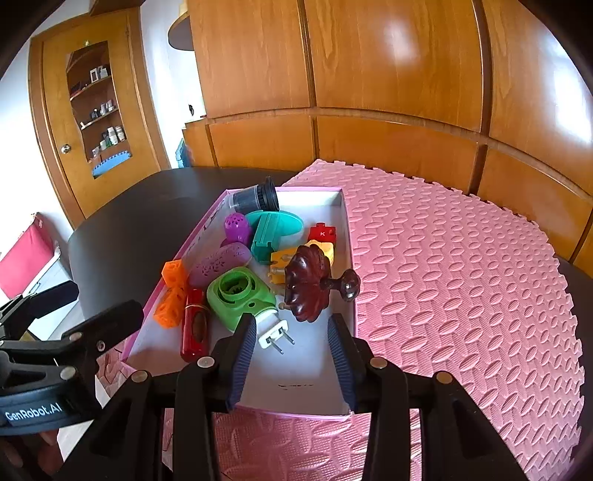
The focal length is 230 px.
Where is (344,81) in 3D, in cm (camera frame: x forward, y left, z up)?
(36.1, -10.9, 36.8)

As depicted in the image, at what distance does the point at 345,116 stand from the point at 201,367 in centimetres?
51.4

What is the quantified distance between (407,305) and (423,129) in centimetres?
36.8

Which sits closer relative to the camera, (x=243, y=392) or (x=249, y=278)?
(x=243, y=392)

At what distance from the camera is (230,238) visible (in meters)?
0.260

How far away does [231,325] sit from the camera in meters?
0.170

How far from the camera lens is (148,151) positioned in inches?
58.34

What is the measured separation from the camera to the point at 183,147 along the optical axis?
0.827 meters

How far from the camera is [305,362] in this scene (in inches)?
6.63

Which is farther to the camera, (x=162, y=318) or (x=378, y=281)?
(x=378, y=281)

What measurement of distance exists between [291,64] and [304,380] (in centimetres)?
57.9

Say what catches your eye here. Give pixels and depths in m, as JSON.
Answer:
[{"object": "red tube", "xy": [193, 329], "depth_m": 0.172}, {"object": "pink mat", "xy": [463, 296], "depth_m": 0.198}, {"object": "white plug", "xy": [274, 335], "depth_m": 0.168}]

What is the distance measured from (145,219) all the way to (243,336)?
1.681 ft

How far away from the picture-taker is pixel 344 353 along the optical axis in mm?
84

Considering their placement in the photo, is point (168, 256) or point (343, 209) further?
point (168, 256)

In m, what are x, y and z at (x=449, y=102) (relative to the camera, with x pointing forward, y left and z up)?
(0.278, -0.298, 0.295)

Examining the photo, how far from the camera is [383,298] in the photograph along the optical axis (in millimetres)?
212

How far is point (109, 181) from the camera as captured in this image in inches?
50.37
